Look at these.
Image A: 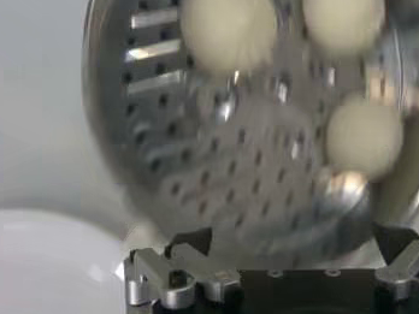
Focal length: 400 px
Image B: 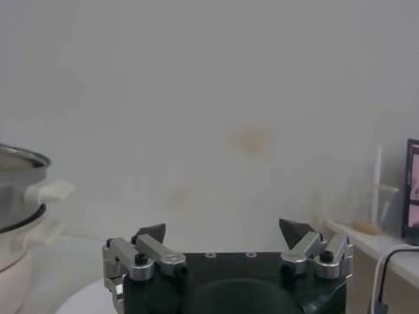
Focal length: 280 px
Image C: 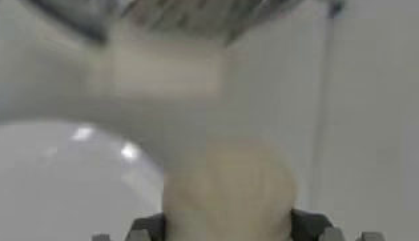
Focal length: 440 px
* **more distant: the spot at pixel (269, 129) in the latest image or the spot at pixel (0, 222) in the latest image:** The spot at pixel (269, 129) in the latest image.
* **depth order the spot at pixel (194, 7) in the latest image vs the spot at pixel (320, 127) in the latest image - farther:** The spot at pixel (320, 127) in the latest image.
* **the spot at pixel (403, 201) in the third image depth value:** 65 cm.
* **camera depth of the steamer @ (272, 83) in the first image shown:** 33 cm.
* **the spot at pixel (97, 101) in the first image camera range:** 29 cm.
